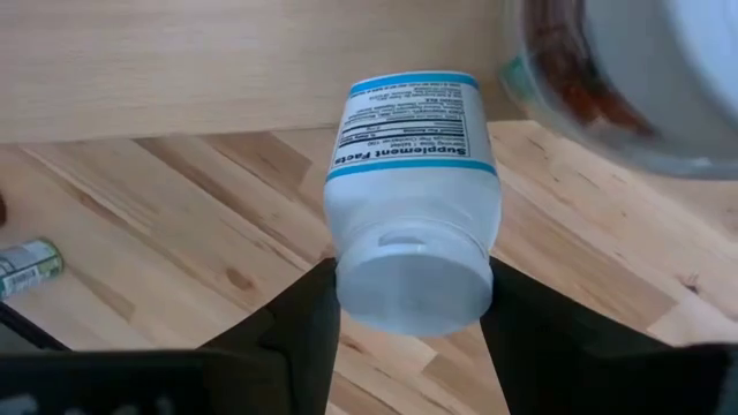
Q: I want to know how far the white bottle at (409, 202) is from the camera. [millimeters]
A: 86 millimeters
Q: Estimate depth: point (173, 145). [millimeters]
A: 353 millimeters
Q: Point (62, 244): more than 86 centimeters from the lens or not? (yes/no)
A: no
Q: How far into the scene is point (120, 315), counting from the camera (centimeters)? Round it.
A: 44 centimeters
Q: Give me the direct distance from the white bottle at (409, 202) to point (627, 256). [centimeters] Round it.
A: 28 centimeters
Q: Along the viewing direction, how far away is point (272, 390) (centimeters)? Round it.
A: 5 centimeters
